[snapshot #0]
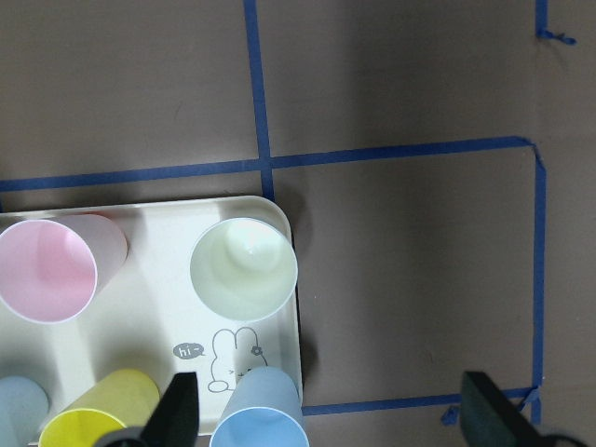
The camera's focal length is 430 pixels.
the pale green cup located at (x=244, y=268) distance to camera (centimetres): 39
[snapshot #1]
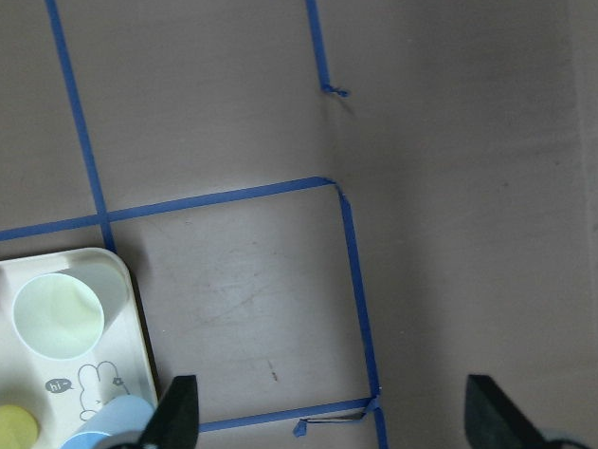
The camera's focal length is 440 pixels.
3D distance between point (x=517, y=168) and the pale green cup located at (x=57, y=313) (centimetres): 47
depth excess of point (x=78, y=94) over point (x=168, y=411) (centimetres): 29
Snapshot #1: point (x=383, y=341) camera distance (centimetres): 45
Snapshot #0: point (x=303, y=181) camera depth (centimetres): 38
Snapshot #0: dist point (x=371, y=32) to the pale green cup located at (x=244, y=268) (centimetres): 23
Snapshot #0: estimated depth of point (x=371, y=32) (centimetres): 36
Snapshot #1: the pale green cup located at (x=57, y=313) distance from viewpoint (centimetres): 42
